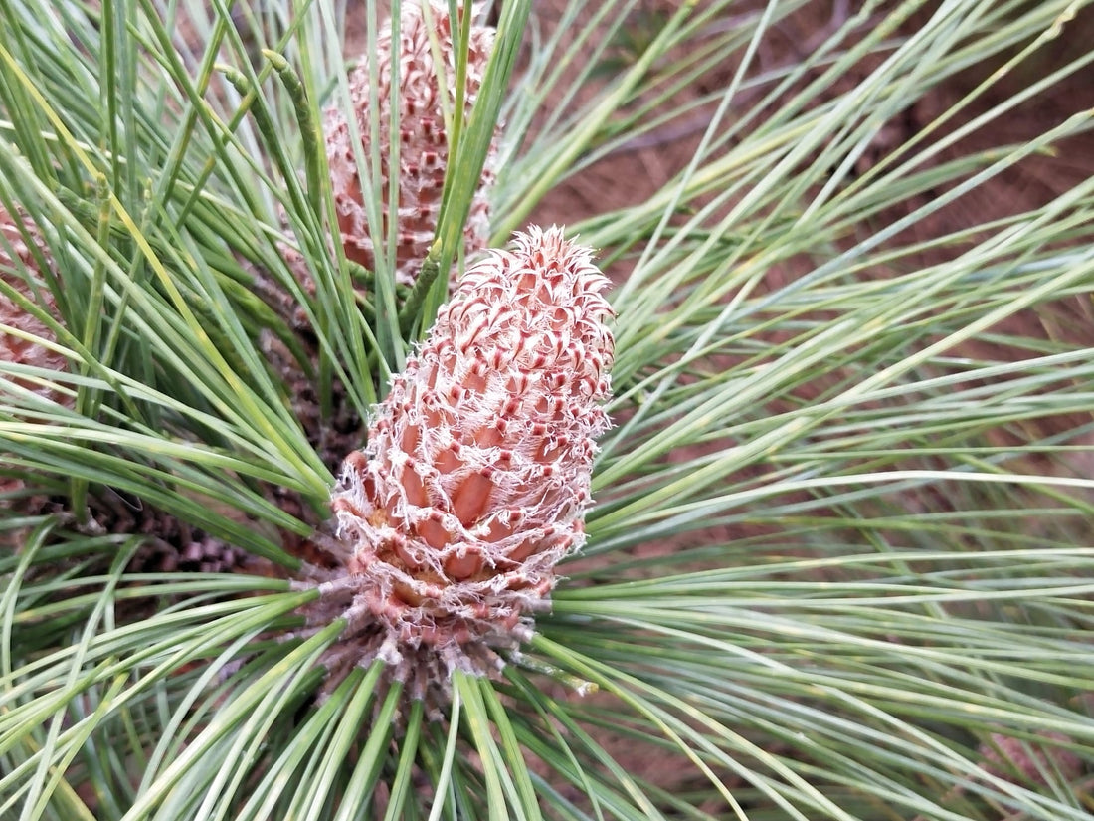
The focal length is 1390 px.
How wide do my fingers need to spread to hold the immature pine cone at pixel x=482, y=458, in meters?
0.03 meters.

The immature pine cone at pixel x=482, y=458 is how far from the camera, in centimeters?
17 centimeters.

